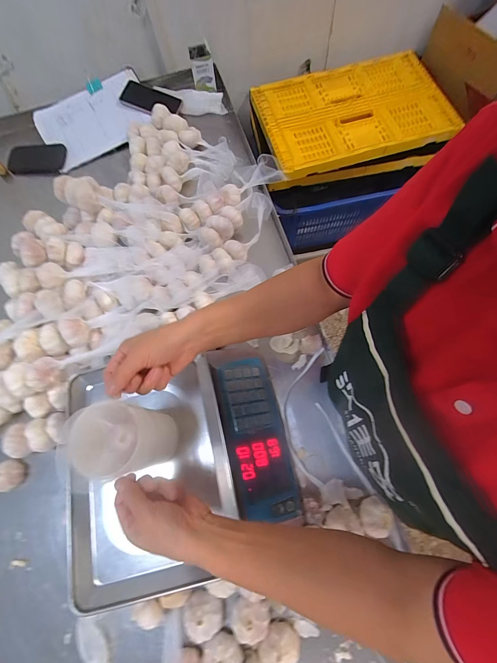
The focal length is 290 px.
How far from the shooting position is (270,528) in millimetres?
322

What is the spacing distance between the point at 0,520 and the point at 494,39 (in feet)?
5.50

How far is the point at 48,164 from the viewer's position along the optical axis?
0.81 m

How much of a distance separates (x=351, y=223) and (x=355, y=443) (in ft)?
3.31

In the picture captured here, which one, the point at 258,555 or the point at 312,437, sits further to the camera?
the point at 312,437

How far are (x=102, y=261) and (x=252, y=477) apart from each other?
0.50 metres

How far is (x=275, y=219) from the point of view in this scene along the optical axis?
2.304 ft

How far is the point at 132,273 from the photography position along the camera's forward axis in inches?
23.15

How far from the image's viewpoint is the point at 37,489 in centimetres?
54.5

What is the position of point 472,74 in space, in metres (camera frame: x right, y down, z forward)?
(0.692, -0.794, 0.911)

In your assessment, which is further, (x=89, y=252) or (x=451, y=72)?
(x=451, y=72)

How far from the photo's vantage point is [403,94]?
0.96 metres

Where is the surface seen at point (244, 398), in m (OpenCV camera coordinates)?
(-0.007, 0.119, 0.519)

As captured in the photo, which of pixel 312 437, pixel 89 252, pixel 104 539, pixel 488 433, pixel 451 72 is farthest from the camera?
pixel 451 72

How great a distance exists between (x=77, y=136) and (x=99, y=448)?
0.88 metres

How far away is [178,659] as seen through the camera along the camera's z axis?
1.395 ft

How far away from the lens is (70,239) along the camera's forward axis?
2.098 ft

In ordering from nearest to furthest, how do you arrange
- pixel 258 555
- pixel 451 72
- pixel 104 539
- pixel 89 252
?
pixel 258 555
pixel 104 539
pixel 89 252
pixel 451 72

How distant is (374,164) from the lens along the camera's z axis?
0.96m

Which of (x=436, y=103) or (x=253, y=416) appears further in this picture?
(x=436, y=103)

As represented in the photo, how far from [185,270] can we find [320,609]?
54.9cm

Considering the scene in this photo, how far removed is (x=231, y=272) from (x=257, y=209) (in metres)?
0.18

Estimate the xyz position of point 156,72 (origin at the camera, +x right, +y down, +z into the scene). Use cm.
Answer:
(-32.9, -92.9, 105.7)
